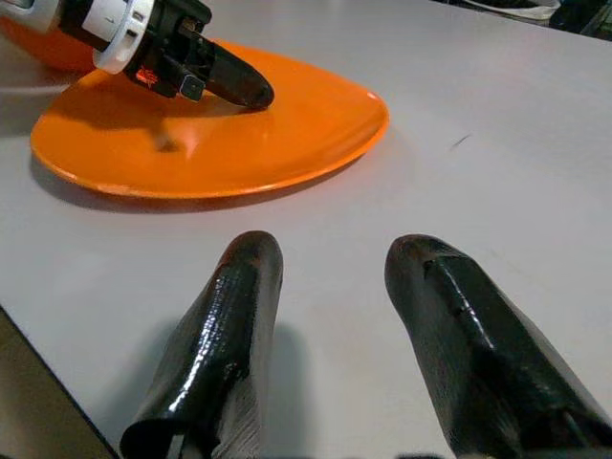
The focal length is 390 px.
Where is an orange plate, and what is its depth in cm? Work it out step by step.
Location: (113, 138)
Edge pixels: (38, 158), (370, 91)
Apparent size = √((370 - 38)² + (158 - 91)²) = 339 px
Physical size ≈ 22.5 cm
Distance = focal length × physical size / apparent size = 390 × 22.5 / 339 = 25.9 cm
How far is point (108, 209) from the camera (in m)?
0.197
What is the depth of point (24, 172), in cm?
21.6
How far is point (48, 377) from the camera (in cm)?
13.5
